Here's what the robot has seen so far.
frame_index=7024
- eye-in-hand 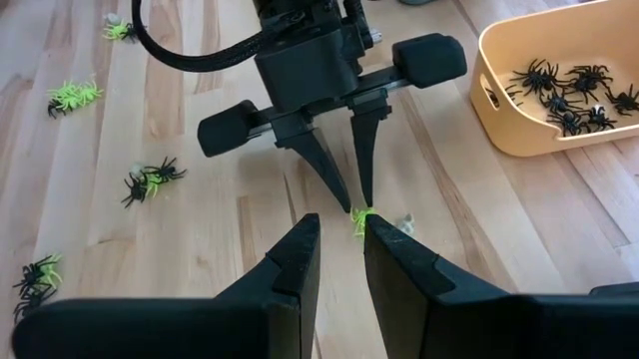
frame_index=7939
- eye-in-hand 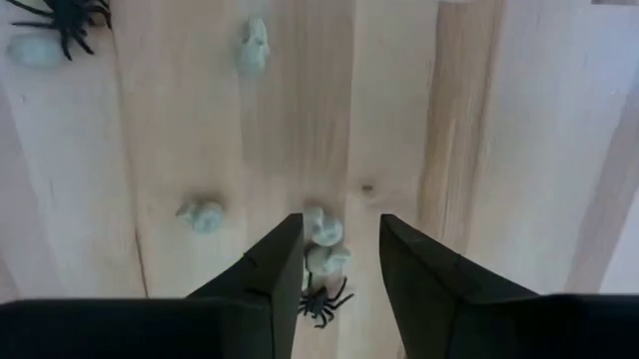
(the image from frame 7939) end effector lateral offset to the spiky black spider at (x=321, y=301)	left: 0.8 centimetres
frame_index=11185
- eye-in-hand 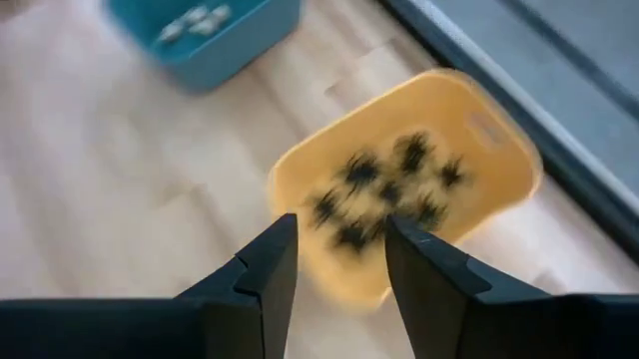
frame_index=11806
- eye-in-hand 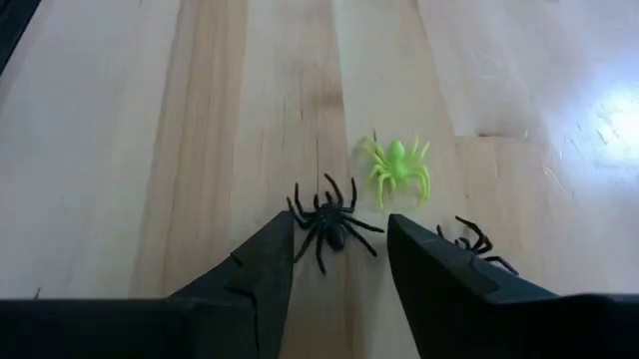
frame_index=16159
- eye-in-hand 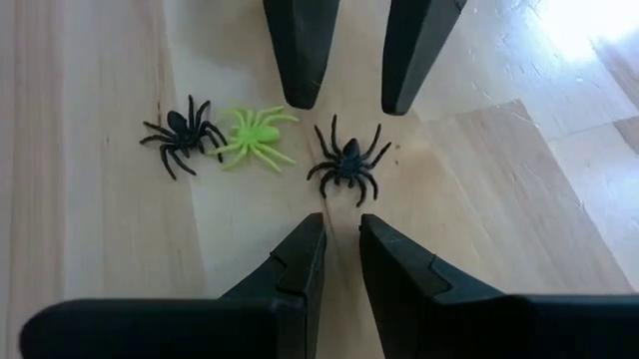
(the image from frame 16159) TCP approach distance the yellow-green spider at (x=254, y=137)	2.2 centimetres
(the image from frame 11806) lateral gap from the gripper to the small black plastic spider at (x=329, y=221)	left: 0.6 centimetres
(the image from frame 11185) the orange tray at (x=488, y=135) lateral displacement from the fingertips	right: 10.6 centimetres
